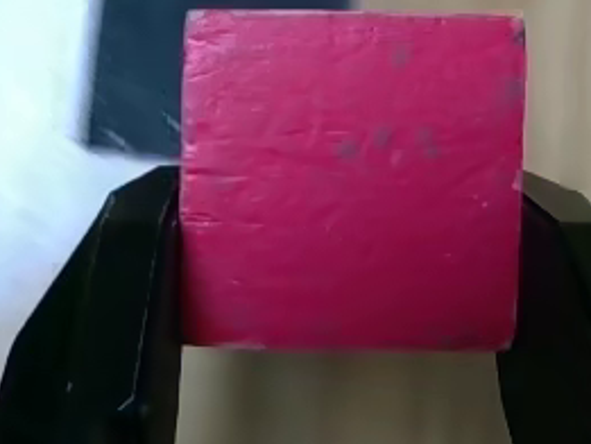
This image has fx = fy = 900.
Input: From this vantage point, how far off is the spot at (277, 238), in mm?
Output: 103 mm.
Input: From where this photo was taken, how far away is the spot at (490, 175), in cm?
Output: 10.3 cm.
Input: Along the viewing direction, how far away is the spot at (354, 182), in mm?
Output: 103 mm.
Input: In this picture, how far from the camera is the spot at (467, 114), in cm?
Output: 10.2 cm.
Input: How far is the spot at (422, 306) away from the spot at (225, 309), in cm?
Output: 2.3 cm.
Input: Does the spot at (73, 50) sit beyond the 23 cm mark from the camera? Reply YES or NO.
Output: NO.
